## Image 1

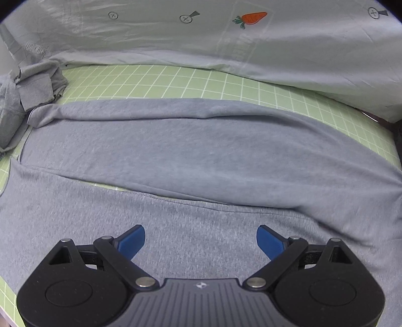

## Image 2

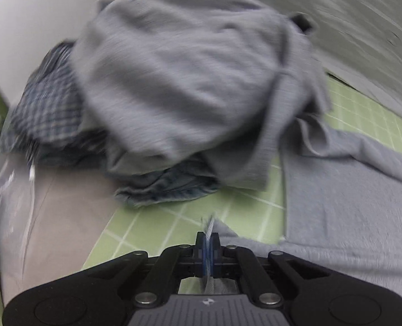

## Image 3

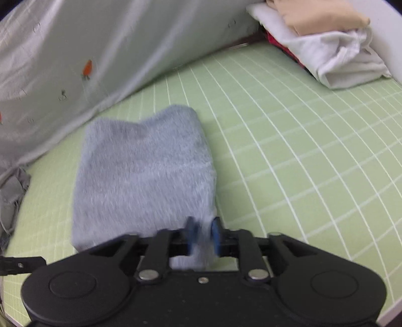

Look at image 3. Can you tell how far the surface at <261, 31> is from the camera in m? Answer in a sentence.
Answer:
By my estimate, the surface at <261, 31> is 0.402 metres from the camera.
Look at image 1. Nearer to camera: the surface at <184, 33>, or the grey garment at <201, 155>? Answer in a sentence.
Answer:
Of the surface at <184, 33> and the grey garment at <201, 155>, the one in front from the camera's view is the grey garment at <201, 155>.
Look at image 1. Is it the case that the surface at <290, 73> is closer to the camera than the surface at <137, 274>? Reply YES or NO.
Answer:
NO
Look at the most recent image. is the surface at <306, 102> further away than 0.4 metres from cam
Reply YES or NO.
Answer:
NO
